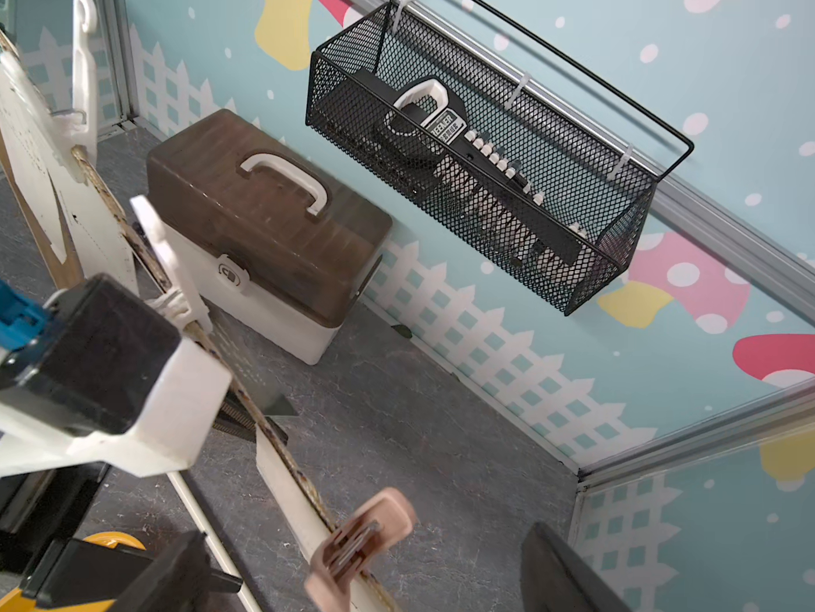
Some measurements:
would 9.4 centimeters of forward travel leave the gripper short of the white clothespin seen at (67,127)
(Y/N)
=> Y.
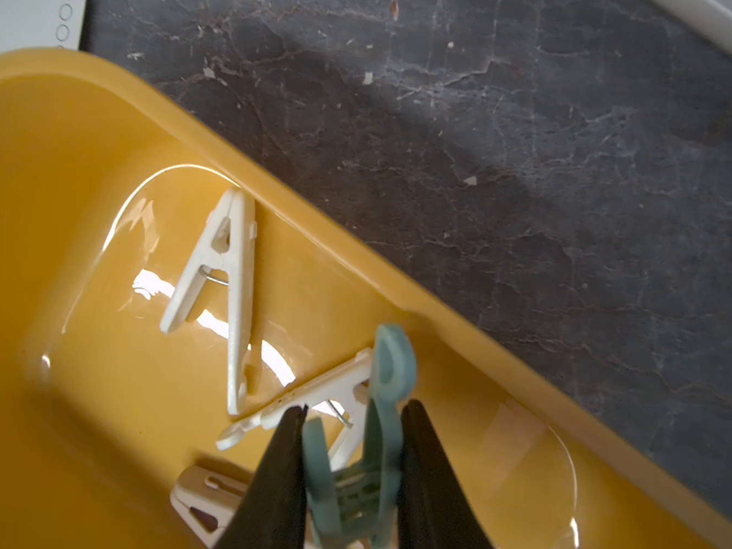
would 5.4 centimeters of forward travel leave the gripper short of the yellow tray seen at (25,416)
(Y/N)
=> N.
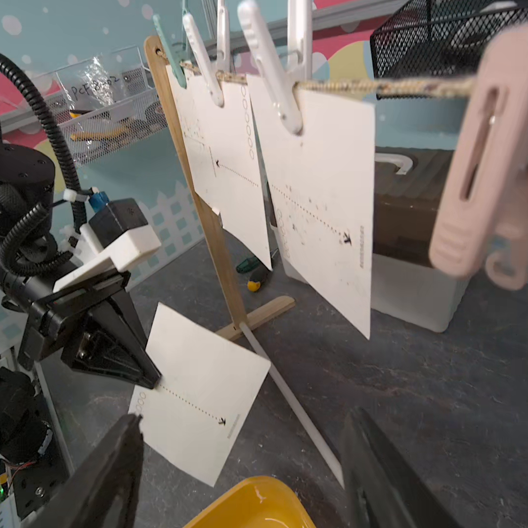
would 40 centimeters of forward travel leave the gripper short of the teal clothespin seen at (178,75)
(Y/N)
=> N.
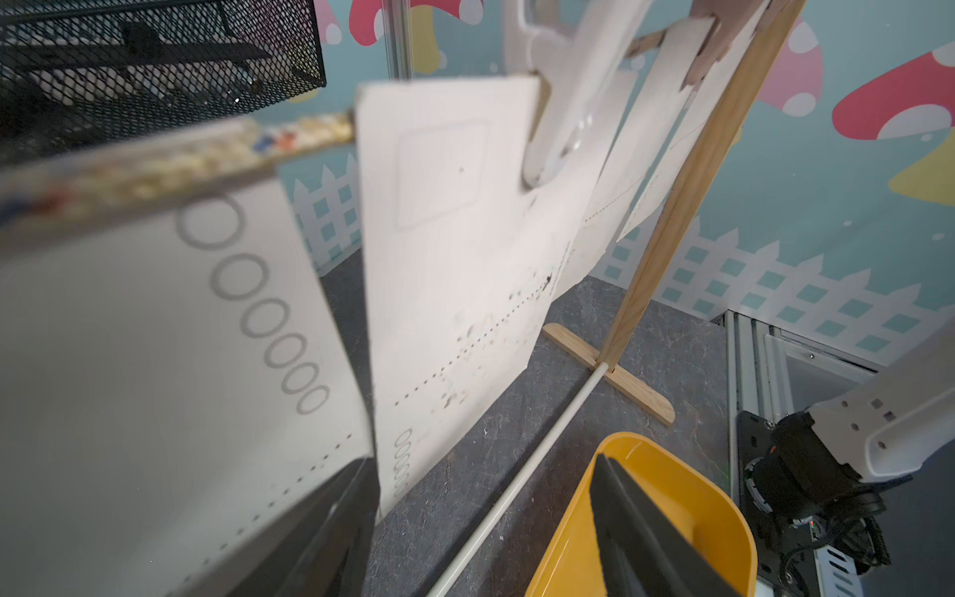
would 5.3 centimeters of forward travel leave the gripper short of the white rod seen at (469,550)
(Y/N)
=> Y.
